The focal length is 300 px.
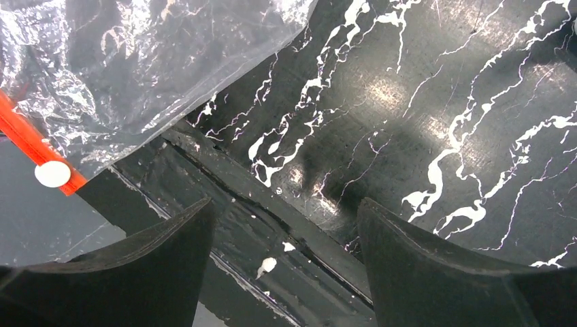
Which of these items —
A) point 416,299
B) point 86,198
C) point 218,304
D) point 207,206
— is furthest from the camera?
point 86,198

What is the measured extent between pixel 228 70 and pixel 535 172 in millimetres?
283

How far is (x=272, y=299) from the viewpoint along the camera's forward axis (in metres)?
0.306

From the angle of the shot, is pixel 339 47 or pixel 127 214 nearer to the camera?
pixel 339 47

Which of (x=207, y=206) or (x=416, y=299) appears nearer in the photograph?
(x=416, y=299)

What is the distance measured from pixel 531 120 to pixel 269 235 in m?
0.254

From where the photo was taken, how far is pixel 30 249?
365 mm

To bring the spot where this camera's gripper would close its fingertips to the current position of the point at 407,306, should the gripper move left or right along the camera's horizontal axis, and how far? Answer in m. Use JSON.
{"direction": "right", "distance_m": 0.038}

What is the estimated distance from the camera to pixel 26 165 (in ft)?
1.164

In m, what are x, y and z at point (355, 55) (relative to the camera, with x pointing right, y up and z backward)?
(0.060, 0.100, -0.266)

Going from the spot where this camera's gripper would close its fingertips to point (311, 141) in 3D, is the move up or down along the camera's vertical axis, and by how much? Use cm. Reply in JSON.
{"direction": "up", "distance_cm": 4.3}

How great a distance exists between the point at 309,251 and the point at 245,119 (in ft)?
0.480

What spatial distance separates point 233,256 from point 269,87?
177mm

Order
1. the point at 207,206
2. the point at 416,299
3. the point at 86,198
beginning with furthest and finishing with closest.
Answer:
the point at 86,198 > the point at 207,206 > the point at 416,299

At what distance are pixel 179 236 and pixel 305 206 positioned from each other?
0.639ft

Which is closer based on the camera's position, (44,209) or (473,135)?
(473,135)

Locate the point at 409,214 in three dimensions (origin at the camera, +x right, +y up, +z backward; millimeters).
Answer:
(110, -44, -270)

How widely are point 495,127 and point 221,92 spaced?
0.823 ft

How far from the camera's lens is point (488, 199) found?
10.04 inches

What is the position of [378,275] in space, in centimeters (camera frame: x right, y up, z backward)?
(3.6, -4.4, -11.8)

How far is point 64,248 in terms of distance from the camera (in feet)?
1.160

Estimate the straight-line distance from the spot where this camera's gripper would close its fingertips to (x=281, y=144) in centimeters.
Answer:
14.5

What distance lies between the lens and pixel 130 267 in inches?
2.81

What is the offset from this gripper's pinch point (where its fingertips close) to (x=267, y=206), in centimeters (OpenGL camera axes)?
(-2.0, -2.1, -15.1)

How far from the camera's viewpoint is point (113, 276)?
6.5 cm

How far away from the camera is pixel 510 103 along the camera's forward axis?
0.802ft

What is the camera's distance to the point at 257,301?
0.306 m
